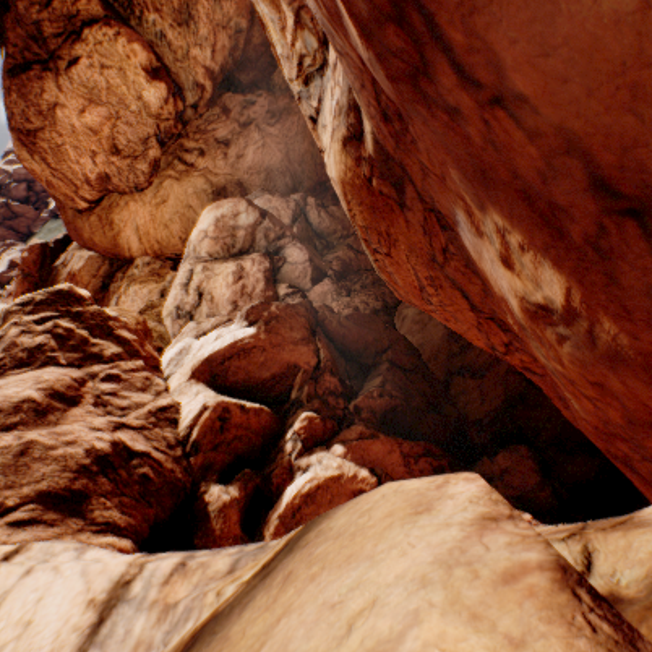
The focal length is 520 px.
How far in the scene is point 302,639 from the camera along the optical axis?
2663mm

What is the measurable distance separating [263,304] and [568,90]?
19455mm

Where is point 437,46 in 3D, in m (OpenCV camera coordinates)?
(0.99, -2.48, 4.35)

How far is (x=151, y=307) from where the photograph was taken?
37430 millimetres

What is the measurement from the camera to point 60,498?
16.0 meters

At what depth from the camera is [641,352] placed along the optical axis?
513 centimetres

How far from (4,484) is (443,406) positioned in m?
17.3

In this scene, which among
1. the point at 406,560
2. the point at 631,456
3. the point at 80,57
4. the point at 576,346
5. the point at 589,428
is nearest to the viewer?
the point at 406,560

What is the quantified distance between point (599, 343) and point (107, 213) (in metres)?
39.7

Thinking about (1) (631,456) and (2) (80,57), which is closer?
(1) (631,456)

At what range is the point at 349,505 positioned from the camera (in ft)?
13.9

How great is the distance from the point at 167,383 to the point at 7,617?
17.9m

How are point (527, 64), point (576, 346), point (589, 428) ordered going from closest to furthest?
point (527, 64)
point (576, 346)
point (589, 428)

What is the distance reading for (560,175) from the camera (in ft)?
15.2

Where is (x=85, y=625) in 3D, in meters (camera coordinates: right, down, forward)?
(-1.92, 2.38, 4.49)

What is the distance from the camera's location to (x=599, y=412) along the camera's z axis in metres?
7.46

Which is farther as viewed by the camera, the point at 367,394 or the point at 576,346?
the point at 367,394

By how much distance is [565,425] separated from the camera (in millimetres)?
21830

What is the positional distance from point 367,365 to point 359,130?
15276 mm

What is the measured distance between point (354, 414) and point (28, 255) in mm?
39429

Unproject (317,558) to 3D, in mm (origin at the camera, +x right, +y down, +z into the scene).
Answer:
(-44, 1471, 3457)

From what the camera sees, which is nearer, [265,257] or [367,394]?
[367,394]

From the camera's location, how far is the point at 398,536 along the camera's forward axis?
323 centimetres
